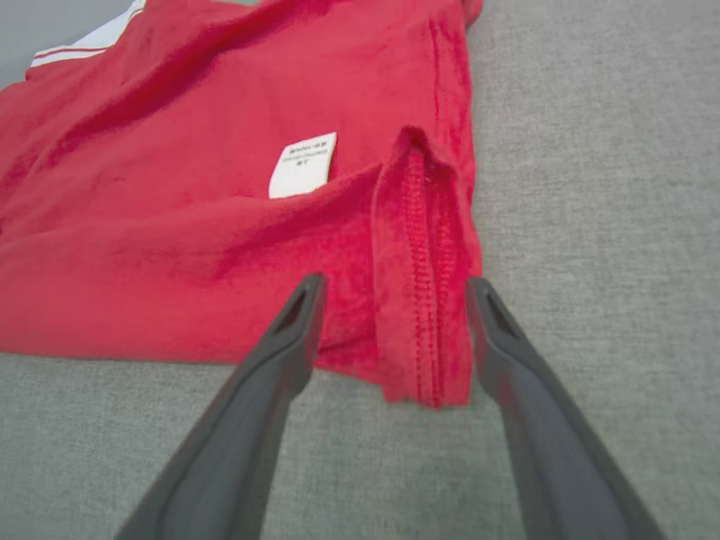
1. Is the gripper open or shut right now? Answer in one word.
Open
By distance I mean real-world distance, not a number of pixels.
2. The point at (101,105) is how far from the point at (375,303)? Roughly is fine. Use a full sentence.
The point at (101,105) lies at a distance from the point at (375,303) of about 21 cm.
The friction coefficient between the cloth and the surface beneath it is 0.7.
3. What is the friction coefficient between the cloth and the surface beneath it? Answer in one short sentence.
The friction coefficient between the cloth and the surface is 0.7.
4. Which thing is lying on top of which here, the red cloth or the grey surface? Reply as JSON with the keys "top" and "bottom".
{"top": "red cloth", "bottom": "grey surface"}
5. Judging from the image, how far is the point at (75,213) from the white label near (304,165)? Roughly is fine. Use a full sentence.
The point at (75,213) and the white label near (304,165) are 13 cm apart.
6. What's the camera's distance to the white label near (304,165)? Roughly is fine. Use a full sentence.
The range from the camera to the white label near (304,165) is 15 cm.
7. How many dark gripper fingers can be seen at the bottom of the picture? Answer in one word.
Two
